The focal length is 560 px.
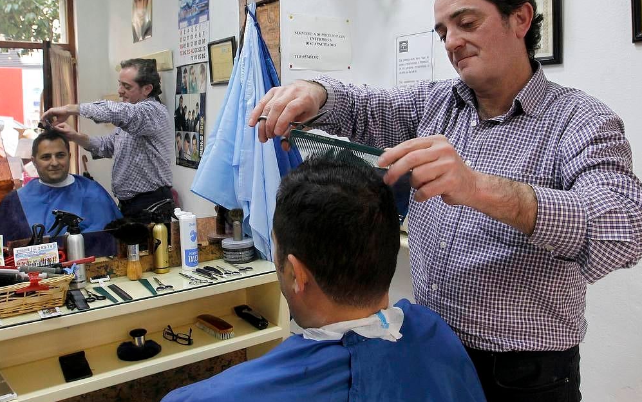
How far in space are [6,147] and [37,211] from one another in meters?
0.26

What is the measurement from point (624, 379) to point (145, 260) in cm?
177

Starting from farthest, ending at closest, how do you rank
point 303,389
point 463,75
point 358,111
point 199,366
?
point 199,366 → point 358,111 → point 463,75 → point 303,389

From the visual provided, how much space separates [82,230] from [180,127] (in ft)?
1.94

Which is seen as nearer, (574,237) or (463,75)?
(574,237)

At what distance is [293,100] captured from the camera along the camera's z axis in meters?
1.32

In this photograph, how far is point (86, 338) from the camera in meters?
2.19

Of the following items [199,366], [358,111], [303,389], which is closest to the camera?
[303,389]

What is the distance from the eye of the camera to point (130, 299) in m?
1.98

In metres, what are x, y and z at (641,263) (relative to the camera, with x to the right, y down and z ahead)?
(0.93, 0.18, 1.68)

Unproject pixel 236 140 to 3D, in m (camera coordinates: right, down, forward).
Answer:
(-0.37, -0.26, 2.40)

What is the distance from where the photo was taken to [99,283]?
213 cm

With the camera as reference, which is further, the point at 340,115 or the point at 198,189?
the point at 198,189

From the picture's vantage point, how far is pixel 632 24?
5.26 feet

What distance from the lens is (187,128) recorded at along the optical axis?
239cm

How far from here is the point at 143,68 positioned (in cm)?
226

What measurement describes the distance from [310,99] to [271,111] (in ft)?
0.44

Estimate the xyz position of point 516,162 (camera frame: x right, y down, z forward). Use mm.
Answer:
(450, -91, 1301)

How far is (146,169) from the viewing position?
90.3 inches

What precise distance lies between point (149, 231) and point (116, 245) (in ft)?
0.46

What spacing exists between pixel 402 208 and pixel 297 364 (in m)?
0.40

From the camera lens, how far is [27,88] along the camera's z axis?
76.8 inches

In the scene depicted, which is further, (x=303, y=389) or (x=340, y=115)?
(x=340, y=115)
